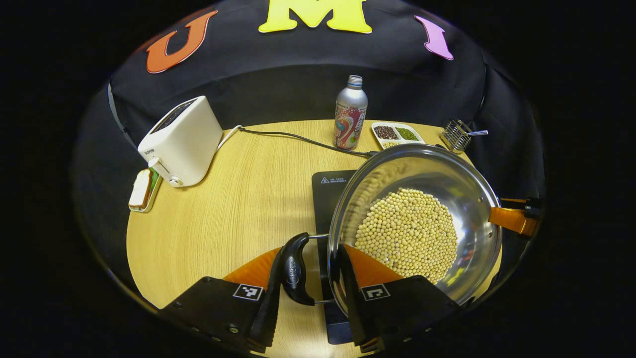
1. Can you tell how far the spot at x=243, y=248 is from the camera?
21.9 cm.
2. Estimate how far the round wooden table at x=248, y=199 lies from the black induction cooktop at x=330, y=194 in the physical scene.
15.4 cm.
3. If you stretched a string from the spot at x=300, y=115 straight to the bottle at x=350, y=114, how long would it be?
29.3 cm.
4. which is deeper the spot at x=300, y=115 or the black induction cooktop at x=330, y=194
The spot at x=300, y=115.
5. What's the depth of the round wooden table at x=248, y=199 in this frame?
27.7 cm.
